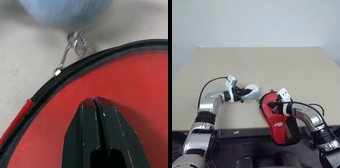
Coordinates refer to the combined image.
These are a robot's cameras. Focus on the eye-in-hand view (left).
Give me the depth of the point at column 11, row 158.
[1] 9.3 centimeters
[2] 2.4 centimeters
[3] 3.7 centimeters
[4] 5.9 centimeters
[1] 9.3 centimeters

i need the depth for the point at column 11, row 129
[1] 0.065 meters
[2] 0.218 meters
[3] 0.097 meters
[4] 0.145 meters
[3] 0.097 meters

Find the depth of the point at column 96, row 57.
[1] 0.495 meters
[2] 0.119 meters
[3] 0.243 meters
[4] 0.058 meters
[2] 0.119 meters

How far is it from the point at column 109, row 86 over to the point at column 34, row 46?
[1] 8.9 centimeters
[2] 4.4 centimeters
[1] 8.9 centimeters

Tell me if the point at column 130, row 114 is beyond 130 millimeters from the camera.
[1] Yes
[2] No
[2] No

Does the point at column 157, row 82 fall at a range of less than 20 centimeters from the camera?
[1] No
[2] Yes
[2] Yes

